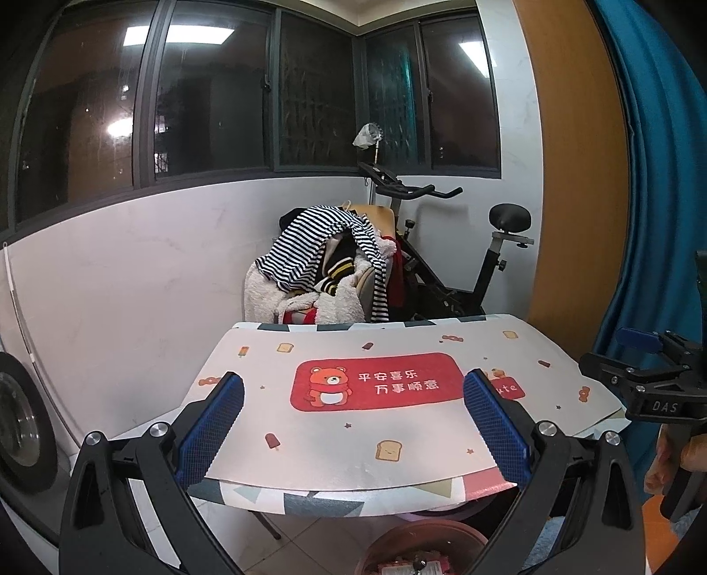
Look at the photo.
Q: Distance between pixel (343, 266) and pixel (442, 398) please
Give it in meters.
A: 0.662 m
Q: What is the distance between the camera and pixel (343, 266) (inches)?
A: 41.1 in
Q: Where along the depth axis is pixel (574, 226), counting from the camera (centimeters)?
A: 60.5 cm
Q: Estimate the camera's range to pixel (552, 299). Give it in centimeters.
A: 72.2 cm
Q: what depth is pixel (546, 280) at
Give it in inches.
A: 28.4 in
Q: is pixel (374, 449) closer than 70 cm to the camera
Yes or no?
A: yes
